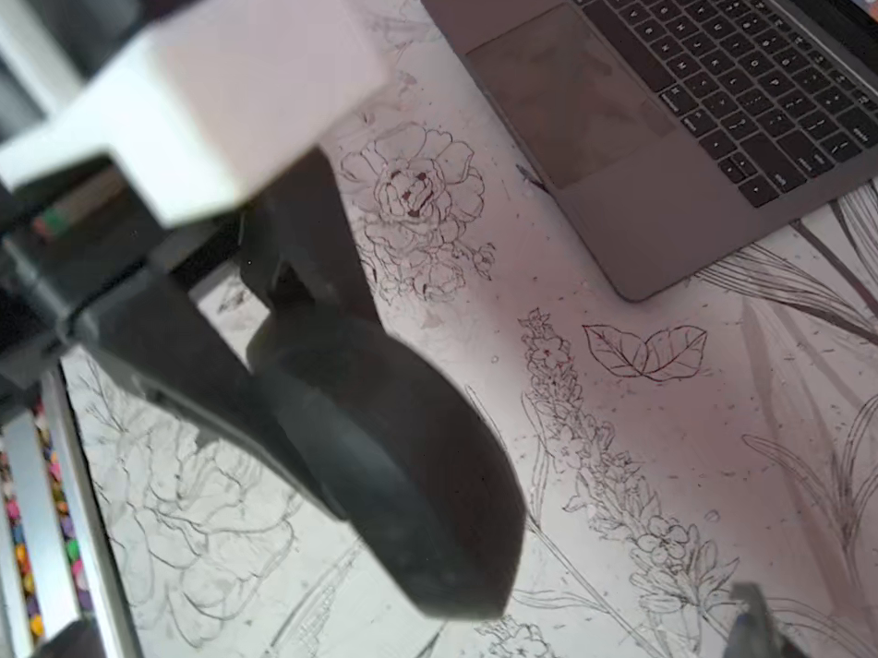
Is the trackpad's pixel column index in the image lower than the laptop's?
yes
Measured horizontally, which side edge of the photo is a longer distance from the trackpad: right or left?
left
Where would you grab the laptop, its right or left side, to pull it out toward the nearest side edge of the image?
right
